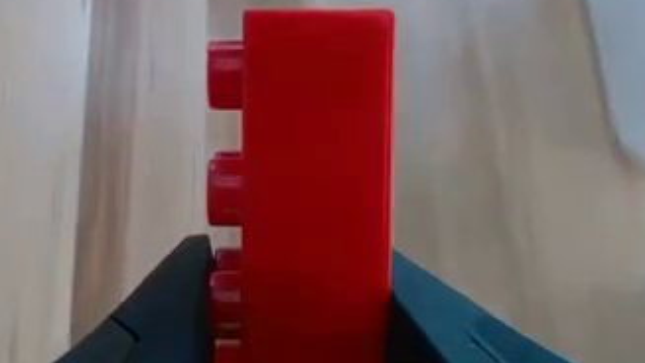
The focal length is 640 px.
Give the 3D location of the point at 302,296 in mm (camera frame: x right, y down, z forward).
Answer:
(-3, 15, 84)

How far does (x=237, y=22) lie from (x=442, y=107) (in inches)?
3.50

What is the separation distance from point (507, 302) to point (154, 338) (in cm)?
20.4

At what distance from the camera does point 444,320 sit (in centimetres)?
7.8

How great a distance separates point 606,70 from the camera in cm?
29.5

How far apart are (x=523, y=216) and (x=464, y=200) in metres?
0.03

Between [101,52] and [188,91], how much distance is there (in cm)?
3.5

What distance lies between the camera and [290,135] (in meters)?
0.08

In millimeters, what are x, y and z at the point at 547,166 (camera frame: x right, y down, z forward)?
(89, -6, 275)

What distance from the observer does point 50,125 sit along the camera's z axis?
0.690ft

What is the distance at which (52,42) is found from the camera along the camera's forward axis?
218mm

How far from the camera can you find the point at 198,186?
22.2cm

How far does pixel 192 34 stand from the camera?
0.24 meters

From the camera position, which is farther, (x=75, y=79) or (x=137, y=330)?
(x=75, y=79)

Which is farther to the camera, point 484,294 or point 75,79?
point 484,294

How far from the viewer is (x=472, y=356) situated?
70 mm

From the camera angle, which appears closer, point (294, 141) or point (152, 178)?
point (294, 141)

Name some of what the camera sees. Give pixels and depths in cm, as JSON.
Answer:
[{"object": "red block", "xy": [318, 241], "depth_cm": 8.3}]
